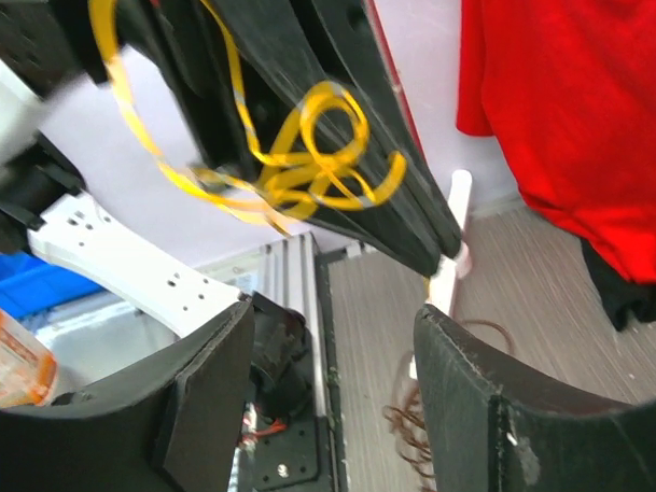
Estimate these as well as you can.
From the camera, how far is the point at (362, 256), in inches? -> about 27.1in
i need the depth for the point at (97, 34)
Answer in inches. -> about 9.2in
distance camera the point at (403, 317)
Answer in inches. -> about 22.7in
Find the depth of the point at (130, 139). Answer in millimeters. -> about 658mm
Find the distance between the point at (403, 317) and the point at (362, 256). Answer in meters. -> about 0.140m
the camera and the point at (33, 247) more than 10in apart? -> yes
